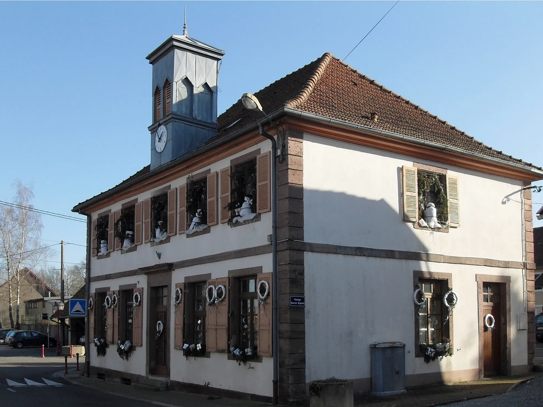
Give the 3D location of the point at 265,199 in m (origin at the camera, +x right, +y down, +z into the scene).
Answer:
(-0.12, -0.08, 14.18)

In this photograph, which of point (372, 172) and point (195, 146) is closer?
point (372, 172)

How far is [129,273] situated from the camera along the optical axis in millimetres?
20521

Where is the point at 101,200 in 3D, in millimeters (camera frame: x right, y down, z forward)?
(-5873, -95, 23054)

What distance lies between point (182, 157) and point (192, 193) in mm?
957

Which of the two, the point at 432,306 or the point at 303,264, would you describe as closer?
the point at 303,264

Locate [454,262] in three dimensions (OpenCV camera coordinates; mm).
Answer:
(4446, 1437, 16198)

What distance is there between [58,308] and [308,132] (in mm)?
20051

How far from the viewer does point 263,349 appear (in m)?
13.6

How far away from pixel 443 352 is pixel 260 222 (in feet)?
17.4

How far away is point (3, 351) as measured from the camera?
4152cm

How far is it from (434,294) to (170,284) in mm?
6918

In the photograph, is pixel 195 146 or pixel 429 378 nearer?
pixel 429 378

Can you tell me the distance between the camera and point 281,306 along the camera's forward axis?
13.2m

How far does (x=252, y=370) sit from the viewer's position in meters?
14.0

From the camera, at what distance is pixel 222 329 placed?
15165 mm

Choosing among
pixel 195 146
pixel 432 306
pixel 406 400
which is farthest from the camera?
pixel 195 146

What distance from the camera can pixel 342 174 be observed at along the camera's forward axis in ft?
47.4

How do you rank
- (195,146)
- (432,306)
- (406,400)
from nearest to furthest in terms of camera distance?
(406,400)
(432,306)
(195,146)

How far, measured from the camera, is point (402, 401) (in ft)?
43.0

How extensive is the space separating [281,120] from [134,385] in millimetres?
9573

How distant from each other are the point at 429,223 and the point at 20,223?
138ft

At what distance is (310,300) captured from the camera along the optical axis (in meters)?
13.4
